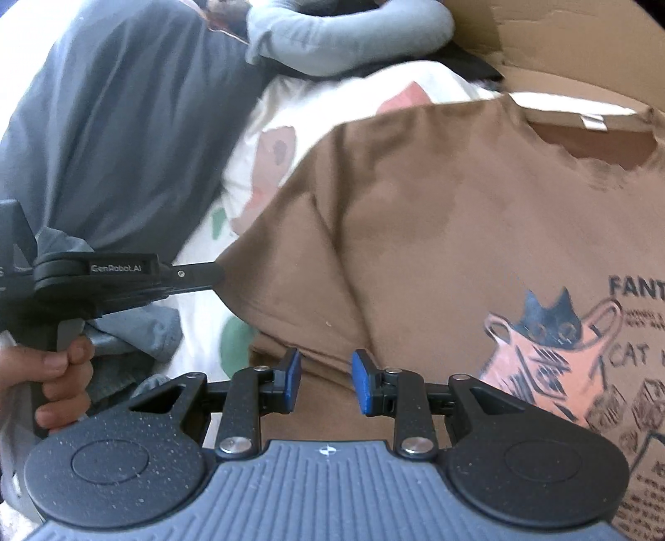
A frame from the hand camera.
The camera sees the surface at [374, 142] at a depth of 27 centimeters.
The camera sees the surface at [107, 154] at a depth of 31 centimeters.
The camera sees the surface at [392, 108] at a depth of 28 centimeters.
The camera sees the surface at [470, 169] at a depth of 24 centimeters.
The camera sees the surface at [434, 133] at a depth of 26 centimeters.
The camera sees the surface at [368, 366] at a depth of 11 centimeters.
